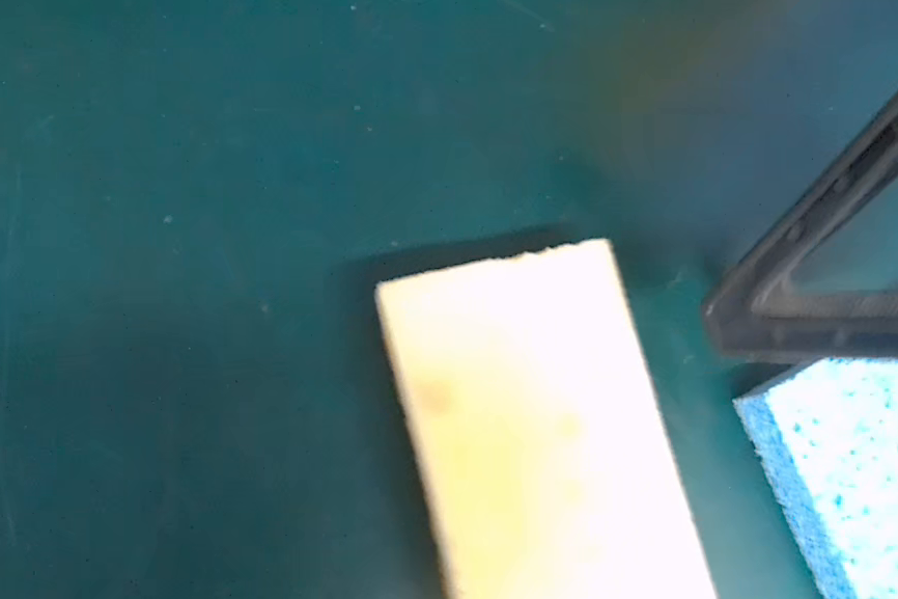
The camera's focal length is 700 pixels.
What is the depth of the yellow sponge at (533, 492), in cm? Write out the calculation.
True span ≈ 6.9 cm
Opposite edges: (428, 518), (674, 458)
Apparent span = √((674 − 428)² + (518 − 458)²) = 253 px
Distance from the camera = focal length × true span / apparent span = 700 × 6.9 / 253 = 19.1 cm
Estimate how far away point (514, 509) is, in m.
0.177
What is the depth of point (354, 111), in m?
0.214
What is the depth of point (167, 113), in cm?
19.6
